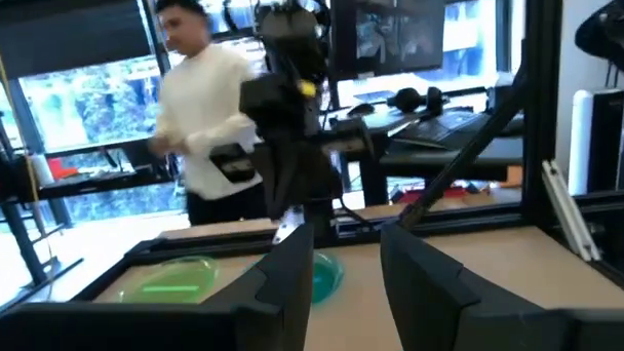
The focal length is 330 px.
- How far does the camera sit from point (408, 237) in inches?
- 3.7 in
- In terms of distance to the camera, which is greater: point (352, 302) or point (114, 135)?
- Point (114, 135)
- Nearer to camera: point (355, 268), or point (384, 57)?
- Point (355, 268)
